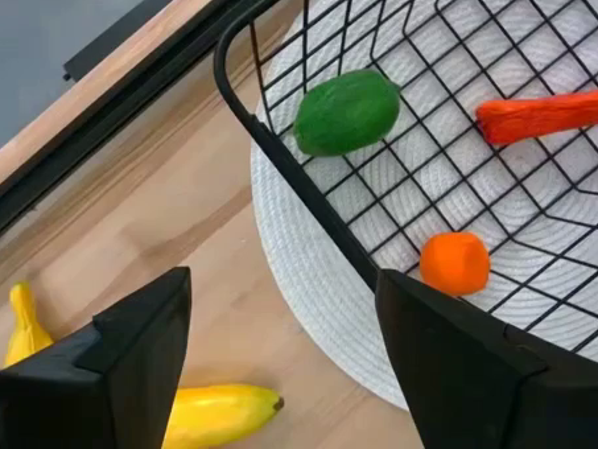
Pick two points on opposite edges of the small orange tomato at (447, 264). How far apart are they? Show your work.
Real size: about 4.2 cm
Edge pixels: (419, 264), (490, 264)
Size in pixels = 490 - 419 = 71 px
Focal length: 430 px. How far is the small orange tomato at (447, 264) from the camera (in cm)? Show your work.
Distance = focal length * real size / size in pixels = 430 * 4.2 / 71 = 25.4 cm
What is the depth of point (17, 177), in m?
0.282
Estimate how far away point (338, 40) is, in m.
0.292
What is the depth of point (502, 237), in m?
0.291
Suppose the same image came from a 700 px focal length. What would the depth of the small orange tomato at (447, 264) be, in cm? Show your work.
Distance = focal length * real size / size in pixels = 700 * 4.2 / 71 = 41.4 cm
